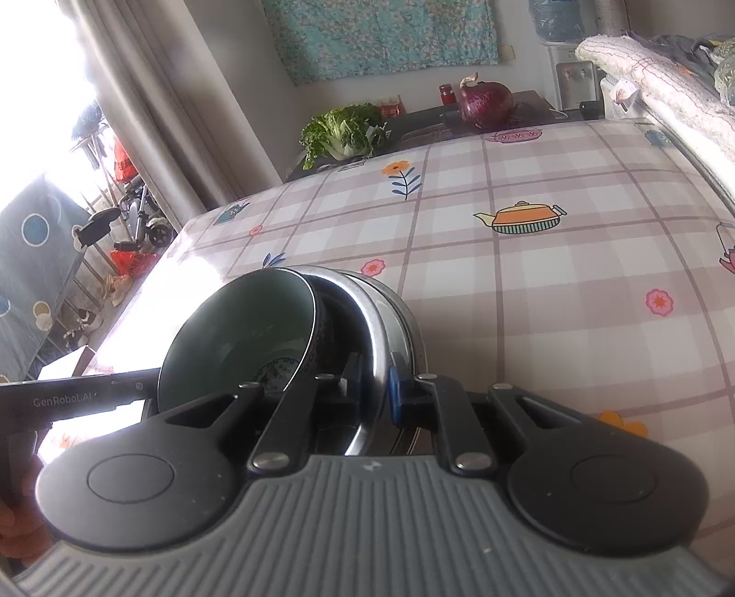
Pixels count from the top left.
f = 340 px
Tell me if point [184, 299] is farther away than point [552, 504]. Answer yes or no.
Yes

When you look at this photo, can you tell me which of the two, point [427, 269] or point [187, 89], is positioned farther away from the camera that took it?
Point [187, 89]

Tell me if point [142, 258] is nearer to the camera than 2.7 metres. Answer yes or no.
Yes

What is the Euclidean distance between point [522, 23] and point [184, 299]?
1.94 metres

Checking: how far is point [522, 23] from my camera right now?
1.30 metres

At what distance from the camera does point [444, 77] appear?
1.65 metres

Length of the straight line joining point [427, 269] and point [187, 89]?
1.74 metres

